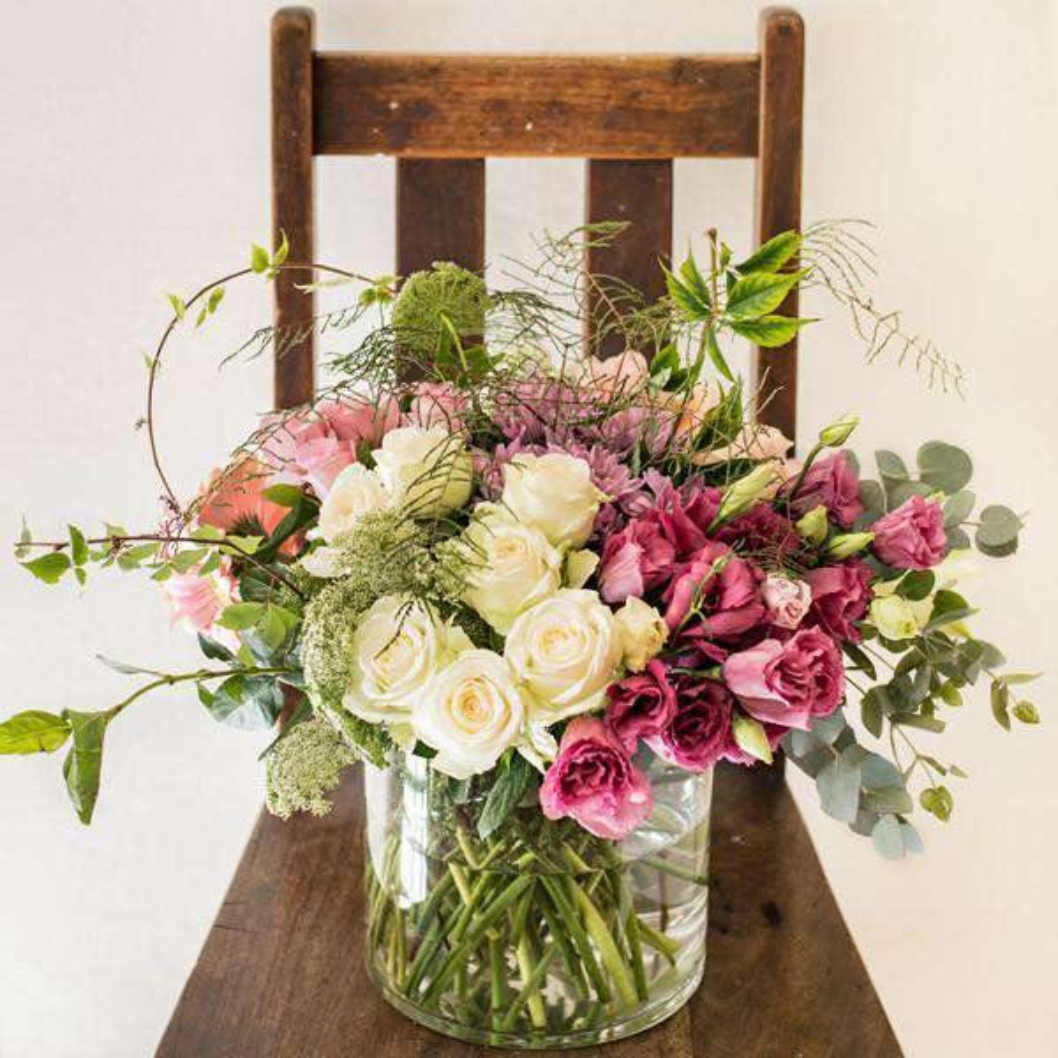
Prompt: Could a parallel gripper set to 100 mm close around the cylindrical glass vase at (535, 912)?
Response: No

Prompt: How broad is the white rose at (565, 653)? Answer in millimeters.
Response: Roughly 71 mm.

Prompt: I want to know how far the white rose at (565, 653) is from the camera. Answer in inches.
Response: That's 47.3 in.

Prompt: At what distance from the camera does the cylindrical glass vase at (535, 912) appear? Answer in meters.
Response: It's about 1.369 m away.

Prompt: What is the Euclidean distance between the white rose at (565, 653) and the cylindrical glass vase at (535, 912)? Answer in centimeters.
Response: Roughly 23.2 cm in a straight line.

